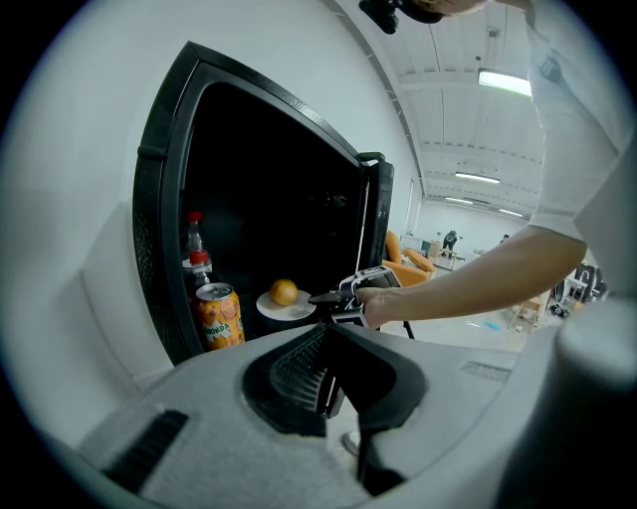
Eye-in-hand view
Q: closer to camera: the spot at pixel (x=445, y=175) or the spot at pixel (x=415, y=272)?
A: The spot at pixel (x=415, y=272)
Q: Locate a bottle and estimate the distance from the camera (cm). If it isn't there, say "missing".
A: (x=195, y=238), 23.1 cm
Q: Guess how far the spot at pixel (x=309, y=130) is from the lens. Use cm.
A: 16.6 cm
